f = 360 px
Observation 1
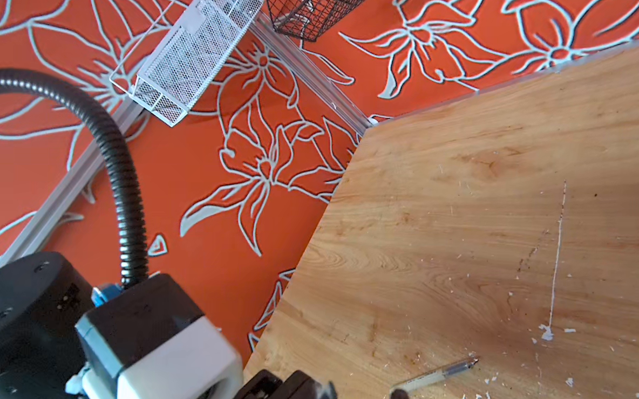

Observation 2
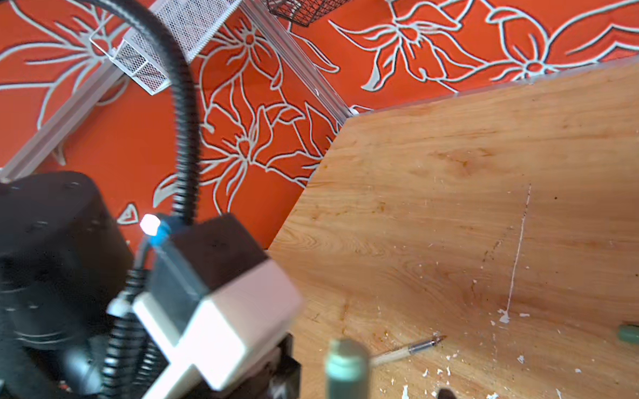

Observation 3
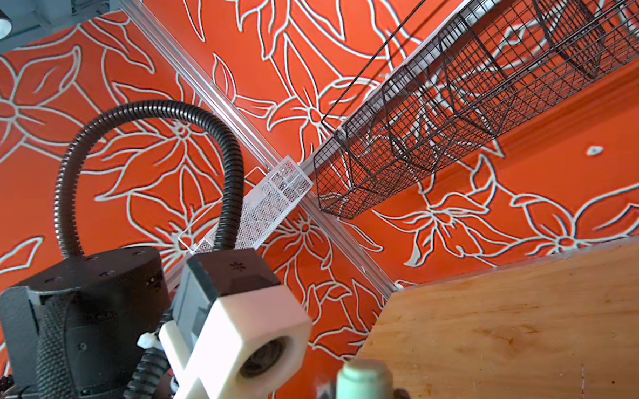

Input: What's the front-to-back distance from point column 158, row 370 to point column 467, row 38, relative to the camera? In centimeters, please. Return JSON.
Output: {"estimate_cm": 31.5}
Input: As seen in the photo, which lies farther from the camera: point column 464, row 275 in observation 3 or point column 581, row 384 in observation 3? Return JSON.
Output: {"estimate": "point column 464, row 275 in observation 3"}
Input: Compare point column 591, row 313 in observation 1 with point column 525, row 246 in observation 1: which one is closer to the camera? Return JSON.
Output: {"estimate": "point column 591, row 313 in observation 1"}
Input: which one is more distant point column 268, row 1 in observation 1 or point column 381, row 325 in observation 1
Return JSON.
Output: {"estimate": "point column 268, row 1 in observation 1"}
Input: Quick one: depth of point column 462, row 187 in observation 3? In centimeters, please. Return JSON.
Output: {"estimate_cm": 65.5}
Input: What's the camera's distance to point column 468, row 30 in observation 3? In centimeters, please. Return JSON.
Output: {"estimate_cm": 45.4}
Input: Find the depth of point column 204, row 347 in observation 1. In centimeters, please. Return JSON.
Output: {"estimate_cm": 12.5}
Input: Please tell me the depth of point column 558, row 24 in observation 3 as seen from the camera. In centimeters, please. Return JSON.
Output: {"estimate_cm": 39.1}
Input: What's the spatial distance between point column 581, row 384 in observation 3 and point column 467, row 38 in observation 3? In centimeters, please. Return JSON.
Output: {"estimate_cm": 43.0}
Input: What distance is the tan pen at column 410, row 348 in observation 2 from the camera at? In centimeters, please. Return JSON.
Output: {"estimate_cm": 42.5}
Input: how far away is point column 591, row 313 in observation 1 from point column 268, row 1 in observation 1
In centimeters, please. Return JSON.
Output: {"estimate_cm": 74.2}
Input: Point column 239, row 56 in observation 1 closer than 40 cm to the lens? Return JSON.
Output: {"estimate": false}
